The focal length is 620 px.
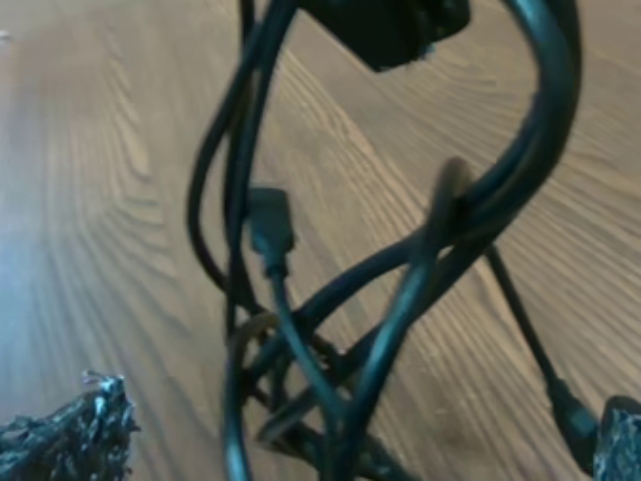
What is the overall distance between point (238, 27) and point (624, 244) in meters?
0.51

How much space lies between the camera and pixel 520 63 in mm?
506

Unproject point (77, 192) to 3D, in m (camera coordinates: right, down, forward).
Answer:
(-0.189, -0.038, 0.498)

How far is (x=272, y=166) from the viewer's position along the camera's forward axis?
1.530 ft

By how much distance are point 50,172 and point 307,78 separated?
23.5 centimetres

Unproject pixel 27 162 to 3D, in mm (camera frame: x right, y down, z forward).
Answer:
(-254, -69, 554)

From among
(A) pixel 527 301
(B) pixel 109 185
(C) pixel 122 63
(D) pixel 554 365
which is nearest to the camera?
(D) pixel 554 365

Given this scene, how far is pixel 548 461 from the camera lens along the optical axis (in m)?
0.26

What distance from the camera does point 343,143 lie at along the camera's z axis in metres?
0.47

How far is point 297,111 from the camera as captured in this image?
0.52 metres

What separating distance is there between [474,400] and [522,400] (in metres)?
0.02

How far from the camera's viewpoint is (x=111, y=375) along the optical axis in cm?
34.7

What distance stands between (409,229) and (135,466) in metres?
0.20

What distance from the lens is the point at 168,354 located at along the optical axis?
0.35 m

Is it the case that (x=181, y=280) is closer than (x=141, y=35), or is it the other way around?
(x=181, y=280)

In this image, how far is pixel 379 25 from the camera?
0.332 ft

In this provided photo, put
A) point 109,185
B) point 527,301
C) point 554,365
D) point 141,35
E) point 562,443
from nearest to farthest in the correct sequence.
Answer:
point 562,443
point 554,365
point 527,301
point 109,185
point 141,35

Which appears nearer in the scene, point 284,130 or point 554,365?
point 554,365

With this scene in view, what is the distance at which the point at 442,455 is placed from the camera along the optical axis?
10.62 inches

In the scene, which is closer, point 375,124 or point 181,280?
point 181,280

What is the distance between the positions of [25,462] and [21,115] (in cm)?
64.2

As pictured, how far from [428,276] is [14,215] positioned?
466mm

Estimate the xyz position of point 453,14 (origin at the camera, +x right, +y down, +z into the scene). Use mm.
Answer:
(23, -40, 104)
